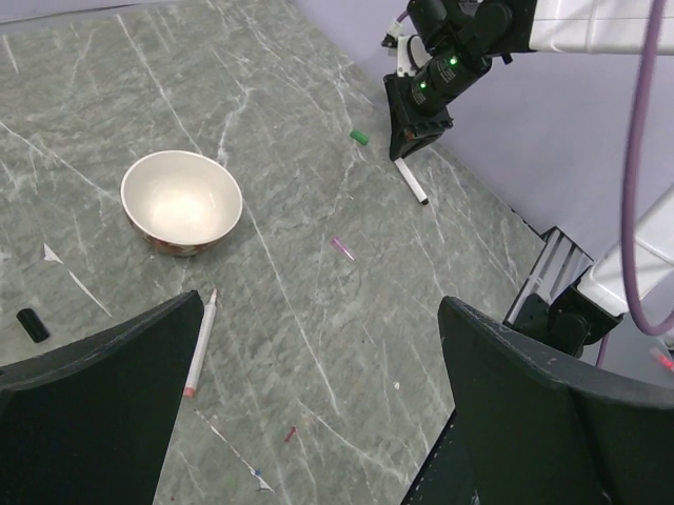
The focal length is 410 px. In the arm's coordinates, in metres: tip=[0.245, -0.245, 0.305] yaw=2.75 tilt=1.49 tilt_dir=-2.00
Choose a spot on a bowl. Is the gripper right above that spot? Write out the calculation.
Bowl: at (181, 200)
Where the gripper would land: (206, 439)
Error right in the image ≈ -0.075 m
Error up in the image ≈ 0.235 m
Image right, in the arm's axes = (cos(yaw), sin(yaw)) = (cos(2.75), sin(2.75)) = (-0.924, 0.382)
Image up, in the arm's axes = (-sin(yaw), cos(yaw)) = (-0.382, -0.924)
Move = error right × image right + error up × image up = -0.075 × (-0.924, 0.382) + 0.235 × (-0.382, -0.924) = (-0.020, -0.246) m
Goal = tip + move = (0.245, -0.245) + (-0.020, -0.246) = (0.225, -0.491) m
Length of the move = √((-0.020)² + (-0.246)²) = 0.247 m
Lined up (within 0.02 m)? 0.247 ≥ 0.02, so no
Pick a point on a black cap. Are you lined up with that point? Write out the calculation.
Black cap: at (32, 325)
Where the gripper would land: (206, 439)
Error right in the image ≈ -0.166 m
Error up in the image ≈ 0.077 m
Image right, in the arm's axes = (cos(yaw), sin(yaw)) = (cos(2.75), sin(2.75)) = (-0.924, 0.382)
Image up, in the arm's axes = (-sin(yaw), cos(yaw)) = (-0.382, -0.924)
Move = error right × image right + error up × image up = -0.166 × (-0.924, 0.382) + 0.077 × (-0.382, -0.924) = (0.124, -0.135) m
Goal = tip + move = (0.245, -0.245) + (0.124, -0.135) = (0.369, -0.380) m
Length of the move = √(0.124² + (-0.135)²) = 0.183 m
Lined up (within 0.02 m)? 0.183 ≥ 0.02, so no
